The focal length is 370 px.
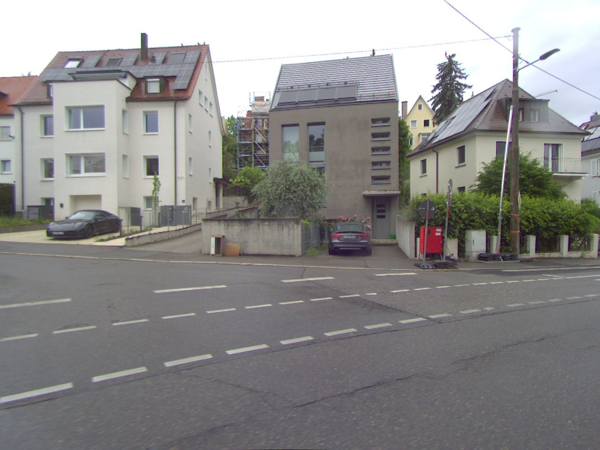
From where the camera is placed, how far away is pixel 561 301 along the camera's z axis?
23.6 ft

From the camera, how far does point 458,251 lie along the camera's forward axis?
15056mm

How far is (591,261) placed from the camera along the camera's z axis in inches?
581

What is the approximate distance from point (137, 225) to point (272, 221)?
10.8 m

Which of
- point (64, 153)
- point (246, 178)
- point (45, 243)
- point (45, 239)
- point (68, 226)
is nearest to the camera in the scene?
point (45, 243)

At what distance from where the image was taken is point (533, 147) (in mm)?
27981

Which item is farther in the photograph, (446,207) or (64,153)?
(64,153)

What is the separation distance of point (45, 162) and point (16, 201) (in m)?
3.27

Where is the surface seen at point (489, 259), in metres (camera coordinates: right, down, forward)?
(7.18, 1.26, 14.24)

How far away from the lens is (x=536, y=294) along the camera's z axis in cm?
795

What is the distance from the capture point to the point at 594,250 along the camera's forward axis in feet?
66.0

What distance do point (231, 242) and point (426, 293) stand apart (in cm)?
949

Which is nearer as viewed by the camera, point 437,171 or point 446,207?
point 446,207

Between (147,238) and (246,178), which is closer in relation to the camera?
(147,238)

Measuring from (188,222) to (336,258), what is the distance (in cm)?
1282

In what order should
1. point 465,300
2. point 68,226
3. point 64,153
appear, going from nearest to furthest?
point 465,300
point 68,226
point 64,153

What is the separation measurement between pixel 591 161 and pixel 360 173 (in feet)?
95.1

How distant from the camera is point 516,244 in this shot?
54.6 feet

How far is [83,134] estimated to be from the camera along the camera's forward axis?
79.6ft

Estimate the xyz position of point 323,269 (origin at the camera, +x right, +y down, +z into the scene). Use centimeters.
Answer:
(65, 120, 1055)

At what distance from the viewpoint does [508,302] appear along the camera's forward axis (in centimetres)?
699

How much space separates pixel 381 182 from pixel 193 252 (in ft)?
40.7

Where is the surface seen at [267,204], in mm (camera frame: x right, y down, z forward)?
(-1675, -1001, 19047)
